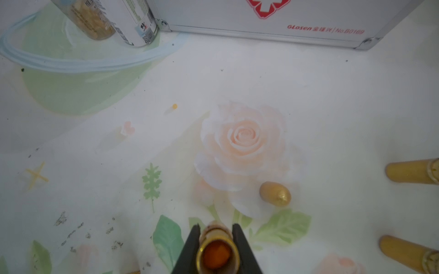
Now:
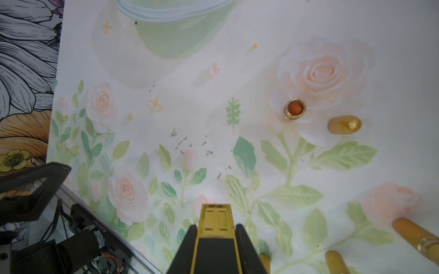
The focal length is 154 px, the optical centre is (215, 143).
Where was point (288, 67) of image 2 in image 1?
[211, 129]
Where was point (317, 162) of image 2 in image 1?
[256, 239]
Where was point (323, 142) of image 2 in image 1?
[259, 213]
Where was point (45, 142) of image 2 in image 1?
out of view
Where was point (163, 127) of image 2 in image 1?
[46, 210]
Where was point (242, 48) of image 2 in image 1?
[161, 107]
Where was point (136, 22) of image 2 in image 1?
[23, 70]
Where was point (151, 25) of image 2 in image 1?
[45, 74]
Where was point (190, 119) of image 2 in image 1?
[91, 196]
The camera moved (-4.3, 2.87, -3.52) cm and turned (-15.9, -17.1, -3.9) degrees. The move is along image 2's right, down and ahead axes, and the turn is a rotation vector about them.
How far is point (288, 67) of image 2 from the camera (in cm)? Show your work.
Match in image 1: (211, 129)
Lens distortion: small, but non-square pixels can throw off triangulation
Depth by eye ≈ 19.3 cm
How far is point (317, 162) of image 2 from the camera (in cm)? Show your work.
Match in image 1: (256, 239)
Lens distortion: small, but non-square pixels can throw off triangulation
Depth by eye ≈ 18.9 cm
